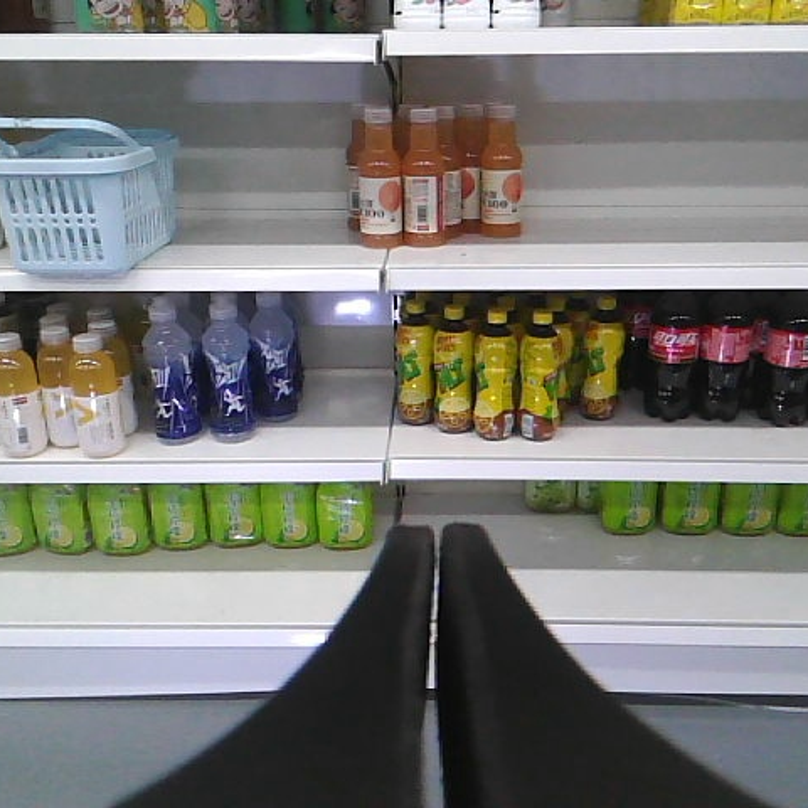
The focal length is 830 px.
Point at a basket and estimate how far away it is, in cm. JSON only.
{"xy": [81, 192], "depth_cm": 105.9}
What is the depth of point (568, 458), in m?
1.120
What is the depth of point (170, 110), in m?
1.278
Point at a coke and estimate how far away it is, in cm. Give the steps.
Pixel: (677, 320)
Opposite edges: (649, 354), (696, 357)
Size in the image = √((696 − 649)² + (357 − 354)²) = 47 px
Real size ≈ 6.4 cm
Distance from the camera = focal length × real size / size in the image = 830 × 6.4 / 47 = 113.0 cm
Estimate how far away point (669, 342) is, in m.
1.162
